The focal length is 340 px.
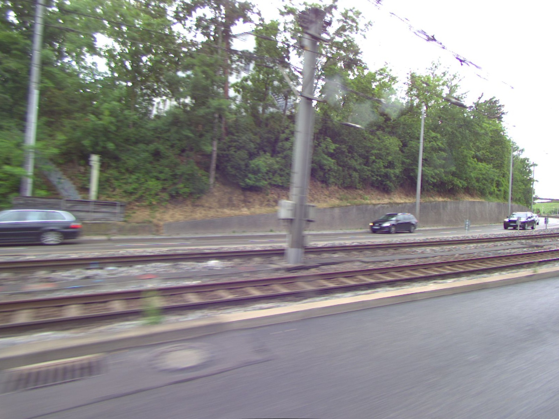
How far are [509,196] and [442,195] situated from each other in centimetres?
3883

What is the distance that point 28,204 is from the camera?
15684 mm

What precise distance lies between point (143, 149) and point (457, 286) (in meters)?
19.4

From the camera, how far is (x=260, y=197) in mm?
23744

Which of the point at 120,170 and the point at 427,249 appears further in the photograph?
the point at 120,170

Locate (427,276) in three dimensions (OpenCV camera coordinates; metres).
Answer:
(3.59, 1.57, 8.31)

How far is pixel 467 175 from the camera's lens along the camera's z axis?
44565 mm

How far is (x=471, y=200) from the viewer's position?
4335cm

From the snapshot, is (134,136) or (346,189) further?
(346,189)

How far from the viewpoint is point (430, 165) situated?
34784mm

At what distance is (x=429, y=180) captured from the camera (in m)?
38.9

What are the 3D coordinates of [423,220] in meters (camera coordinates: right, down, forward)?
(14.30, 1.05, 34.11)

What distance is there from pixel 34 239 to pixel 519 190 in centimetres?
8766

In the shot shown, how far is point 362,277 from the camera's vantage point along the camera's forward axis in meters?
8.79

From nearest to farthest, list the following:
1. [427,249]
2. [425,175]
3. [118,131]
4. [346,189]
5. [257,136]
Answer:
[427,249]
[118,131]
[257,136]
[346,189]
[425,175]

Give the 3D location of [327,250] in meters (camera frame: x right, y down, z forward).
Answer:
(1.62, 1.33, 11.47)

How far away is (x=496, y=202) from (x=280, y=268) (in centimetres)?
5292

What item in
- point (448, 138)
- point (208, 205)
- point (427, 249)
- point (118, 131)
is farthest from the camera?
point (448, 138)

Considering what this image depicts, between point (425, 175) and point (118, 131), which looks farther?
point (425, 175)

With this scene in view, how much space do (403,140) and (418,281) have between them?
1444 inches

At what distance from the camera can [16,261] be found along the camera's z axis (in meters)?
7.52

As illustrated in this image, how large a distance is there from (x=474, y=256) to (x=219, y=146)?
16.6 metres

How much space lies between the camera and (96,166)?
17393 mm
